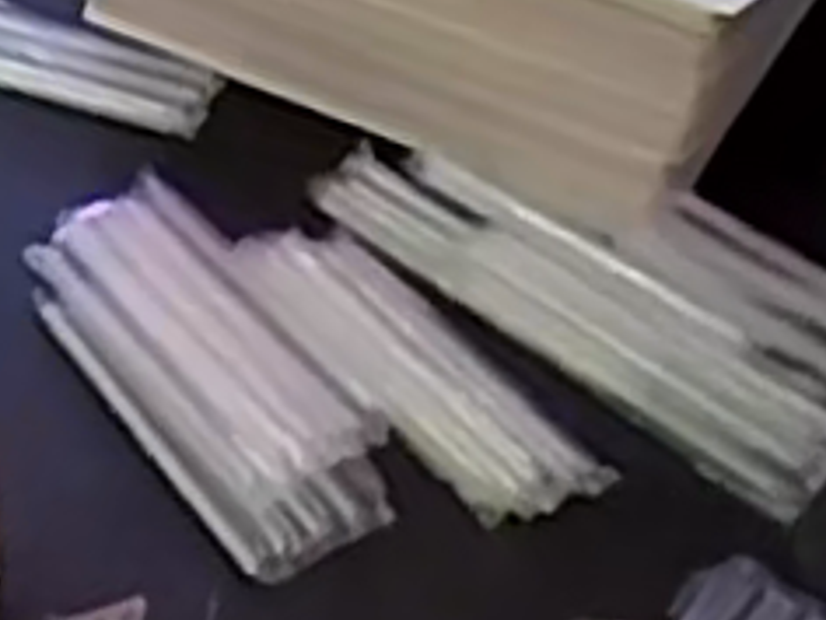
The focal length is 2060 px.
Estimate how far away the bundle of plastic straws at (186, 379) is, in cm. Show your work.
Endpoints: (73, 208), (348, 546)
Real size ≈ 16.1 cm
Size in the image = √((348 − 73)² + (546 − 208)²) = 436 px
Depth = focal length × real size ÷ size in the image = 2060 × 16.1 ÷ 436 = 76.1 cm
